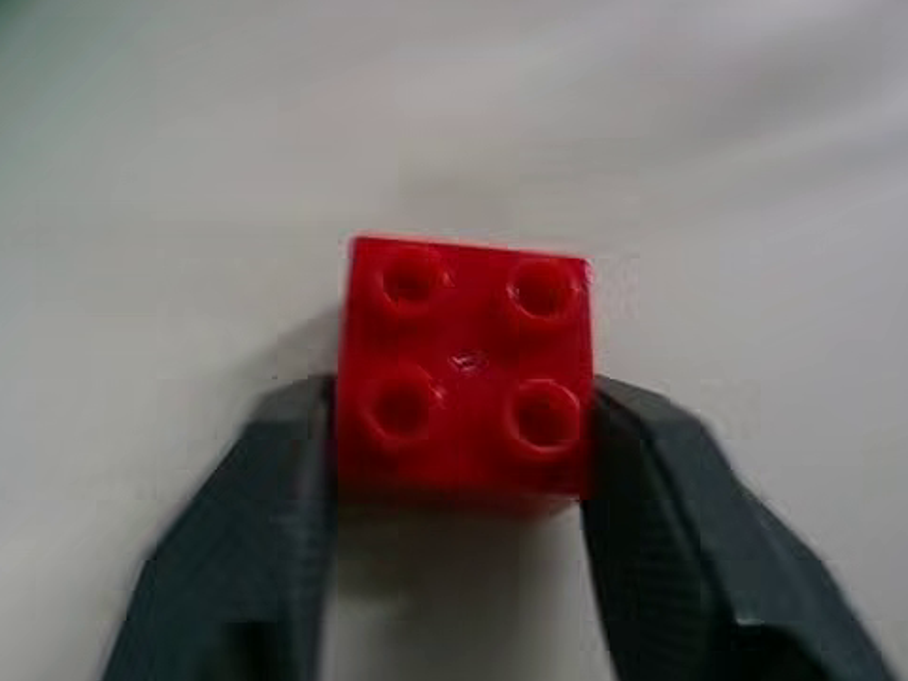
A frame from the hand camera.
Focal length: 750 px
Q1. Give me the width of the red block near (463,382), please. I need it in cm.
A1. The true width of the red block near (463,382) is 3.3 cm.

